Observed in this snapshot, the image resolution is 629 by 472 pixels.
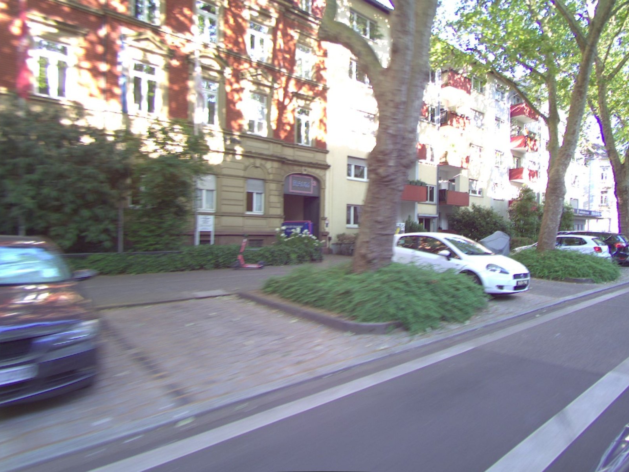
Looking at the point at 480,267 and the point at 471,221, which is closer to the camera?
the point at 480,267

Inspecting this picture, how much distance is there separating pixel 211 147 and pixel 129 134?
264 cm

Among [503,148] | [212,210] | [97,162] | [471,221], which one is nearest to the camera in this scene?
[97,162]

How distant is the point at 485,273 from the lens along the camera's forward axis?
8.74 m

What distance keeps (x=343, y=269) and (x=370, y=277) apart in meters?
1.37

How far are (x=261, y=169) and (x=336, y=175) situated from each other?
4.89 metres

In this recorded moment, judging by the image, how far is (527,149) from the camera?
120 ft

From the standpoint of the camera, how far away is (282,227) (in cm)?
1627

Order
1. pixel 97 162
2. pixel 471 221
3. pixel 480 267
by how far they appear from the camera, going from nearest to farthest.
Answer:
pixel 480 267, pixel 97 162, pixel 471 221

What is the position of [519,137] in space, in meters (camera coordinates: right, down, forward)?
(18.45, -8.53, 34.66)

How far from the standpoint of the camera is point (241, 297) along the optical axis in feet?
28.4

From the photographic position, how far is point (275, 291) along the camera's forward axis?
839 cm

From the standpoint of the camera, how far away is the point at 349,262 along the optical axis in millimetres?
8872

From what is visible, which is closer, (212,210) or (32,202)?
(32,202)

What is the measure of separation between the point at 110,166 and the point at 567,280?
14034 millimetres

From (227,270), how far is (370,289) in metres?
7.44

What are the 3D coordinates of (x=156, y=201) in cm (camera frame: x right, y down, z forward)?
(-512, -107, 1276)

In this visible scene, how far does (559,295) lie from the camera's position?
9.36 metres

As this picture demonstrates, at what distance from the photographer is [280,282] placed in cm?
845

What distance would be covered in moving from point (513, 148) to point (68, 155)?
35.4 m

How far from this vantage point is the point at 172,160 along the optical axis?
1130cm

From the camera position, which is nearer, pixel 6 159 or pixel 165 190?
pixel 6 159

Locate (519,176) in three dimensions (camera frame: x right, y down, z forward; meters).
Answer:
(18.46, -5.21, 34.66)
